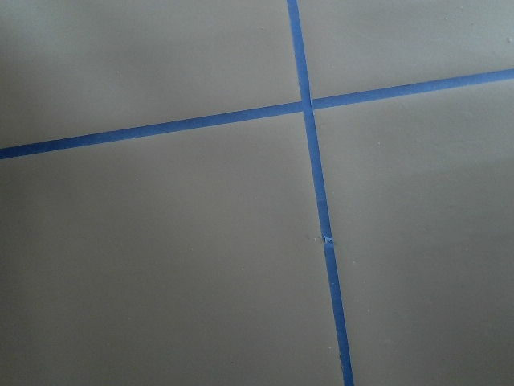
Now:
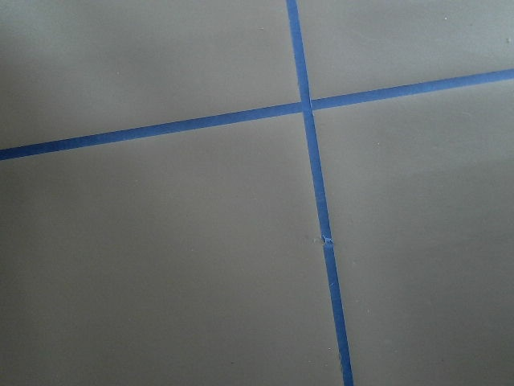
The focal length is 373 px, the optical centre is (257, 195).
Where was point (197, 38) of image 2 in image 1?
[198, 37]
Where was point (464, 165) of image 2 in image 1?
[465, 164]
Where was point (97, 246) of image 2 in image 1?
[97, 245]
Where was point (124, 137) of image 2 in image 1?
[124, 136]
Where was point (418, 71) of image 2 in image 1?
[419, 70]
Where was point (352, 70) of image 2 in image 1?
[353, 69]
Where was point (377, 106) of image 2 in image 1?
[378, 106]
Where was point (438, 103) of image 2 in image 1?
[439, 102]
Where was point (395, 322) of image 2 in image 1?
[395, 321]
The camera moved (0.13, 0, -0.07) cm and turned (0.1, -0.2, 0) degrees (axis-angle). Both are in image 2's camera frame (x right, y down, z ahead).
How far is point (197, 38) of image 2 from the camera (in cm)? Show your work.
Match in image 1: (198, 37)
Lens distortion: small
Corrected for the turn = (198, 37) rotated by (-0.1, 0.2, 0) degrees = (199, 38)
Disparity in x = 199 - 197 = 2 px, too small to triangulate
Depth: about 35.6 cm
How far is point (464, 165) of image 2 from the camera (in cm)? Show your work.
Match in image 1: (465, 164)
Lens distortion: small
Corrected for the turn = (465, 164) rotated by (-0.1, 0.2, 0) degrees = (467, 165)
Disparity in x = 467 - 464 = 3 px, too small to triangulate
Depth: about 36.8 cm
